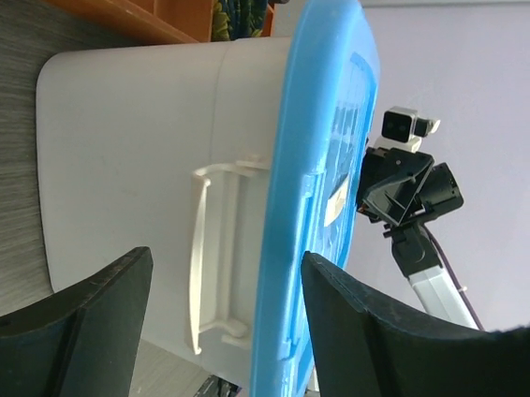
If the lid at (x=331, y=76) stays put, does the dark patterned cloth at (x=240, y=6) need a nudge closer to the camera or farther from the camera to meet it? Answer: closer
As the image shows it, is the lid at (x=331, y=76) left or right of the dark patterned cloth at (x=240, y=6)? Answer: right
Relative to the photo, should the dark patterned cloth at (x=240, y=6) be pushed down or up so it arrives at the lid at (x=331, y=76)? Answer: down
